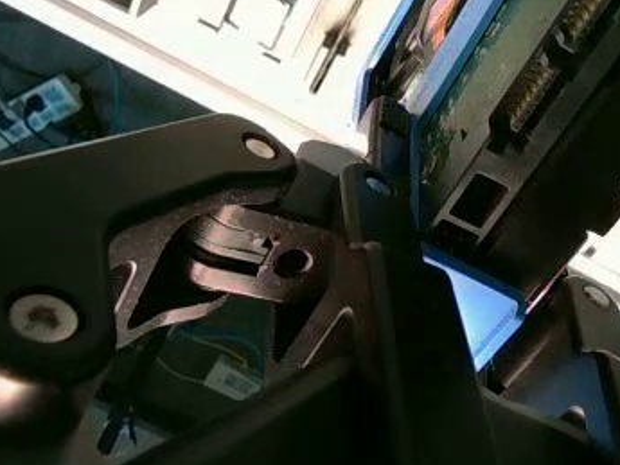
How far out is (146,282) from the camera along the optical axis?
106mm

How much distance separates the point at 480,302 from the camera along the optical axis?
0.125 metres

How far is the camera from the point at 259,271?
0.380 feet

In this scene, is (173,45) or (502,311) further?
(173,45)

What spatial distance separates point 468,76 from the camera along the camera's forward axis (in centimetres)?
13.8

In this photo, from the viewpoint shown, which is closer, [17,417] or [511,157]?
[17,417]

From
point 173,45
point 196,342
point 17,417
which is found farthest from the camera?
point 196,342

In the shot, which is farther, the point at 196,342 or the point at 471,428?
the point at 196,342

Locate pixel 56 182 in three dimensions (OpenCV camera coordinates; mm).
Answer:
(-30, -6, 88)

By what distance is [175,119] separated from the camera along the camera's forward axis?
4.627 feet

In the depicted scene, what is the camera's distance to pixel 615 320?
0.395ft

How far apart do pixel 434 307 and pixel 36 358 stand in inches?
1.88

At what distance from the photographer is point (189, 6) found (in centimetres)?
44.4

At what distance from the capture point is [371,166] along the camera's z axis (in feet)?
0.405

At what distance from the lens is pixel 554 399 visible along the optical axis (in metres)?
0.108

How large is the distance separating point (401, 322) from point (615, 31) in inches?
2.14

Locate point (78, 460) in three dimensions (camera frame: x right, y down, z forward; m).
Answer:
(-0.022, 0.022, 0.071)

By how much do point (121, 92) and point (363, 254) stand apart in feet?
4.512

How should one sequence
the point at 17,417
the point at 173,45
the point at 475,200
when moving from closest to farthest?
the point at 17,417 < the point at 475,200 < the point at 173,45

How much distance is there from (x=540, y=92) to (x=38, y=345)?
0.266 ft

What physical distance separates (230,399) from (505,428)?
5.811ft

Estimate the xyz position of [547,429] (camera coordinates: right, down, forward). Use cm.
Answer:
(3.1, 2.6, 9.0)

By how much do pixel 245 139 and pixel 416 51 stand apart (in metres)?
0.095
